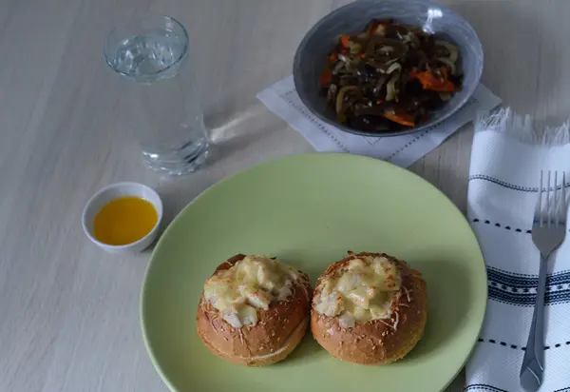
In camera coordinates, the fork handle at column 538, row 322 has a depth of 0.710 meters.
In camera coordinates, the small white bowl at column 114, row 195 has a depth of 0.823 meters.
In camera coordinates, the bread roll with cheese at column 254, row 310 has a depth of 0.698 meters.
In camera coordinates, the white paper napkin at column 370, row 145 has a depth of 0.852 meters.
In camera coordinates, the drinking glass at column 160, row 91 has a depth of 0.822 meters.
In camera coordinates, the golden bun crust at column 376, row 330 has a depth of 0.681 meters.
